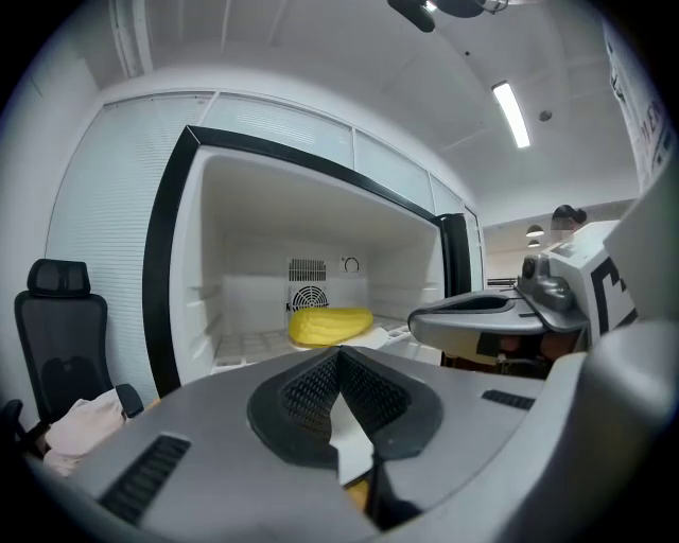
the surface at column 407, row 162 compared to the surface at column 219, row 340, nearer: the surface at column 219, row 340
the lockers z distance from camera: not found
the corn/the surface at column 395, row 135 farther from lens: the surface at column 395, row 135
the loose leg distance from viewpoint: no loose leg in this image
